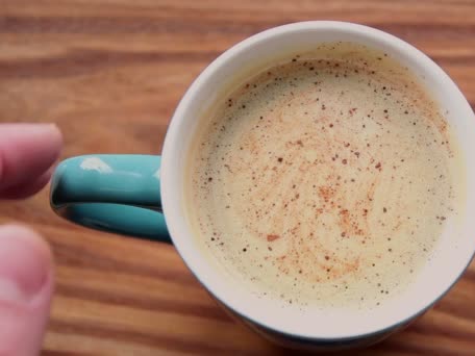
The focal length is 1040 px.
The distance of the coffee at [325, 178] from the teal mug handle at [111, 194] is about 0.06 metres.
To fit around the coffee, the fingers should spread 0.08 metres.
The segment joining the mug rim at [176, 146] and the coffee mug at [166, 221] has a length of 0.02 metres.
